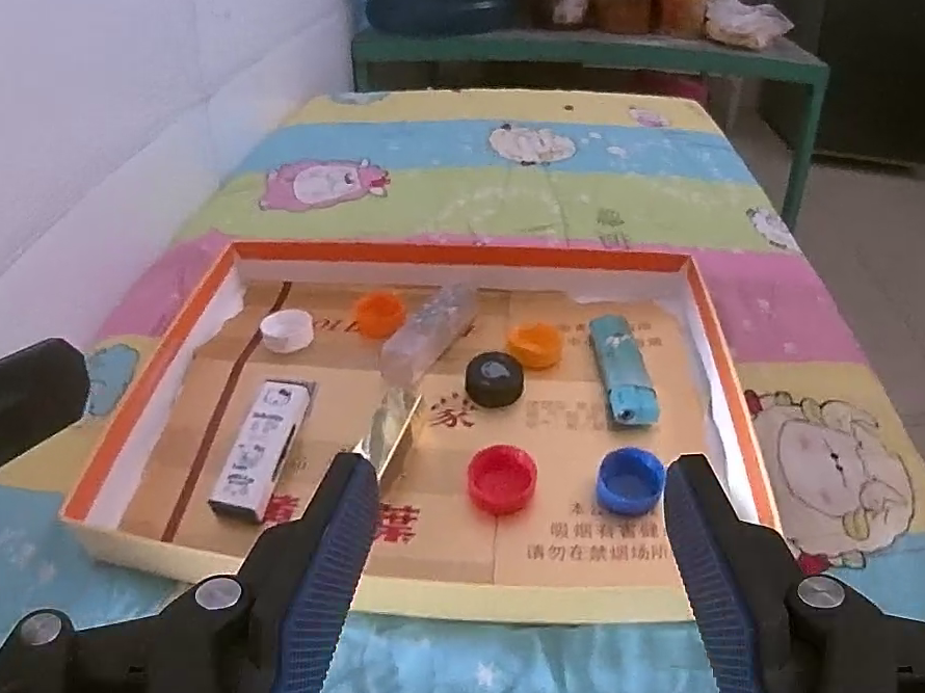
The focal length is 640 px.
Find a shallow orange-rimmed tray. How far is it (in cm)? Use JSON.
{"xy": [563, 561], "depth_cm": 25.1}
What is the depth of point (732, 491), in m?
0.279
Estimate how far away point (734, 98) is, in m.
2.066
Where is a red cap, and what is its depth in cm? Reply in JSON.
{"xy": [499, 472], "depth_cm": 28.2}
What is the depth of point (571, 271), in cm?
39.7
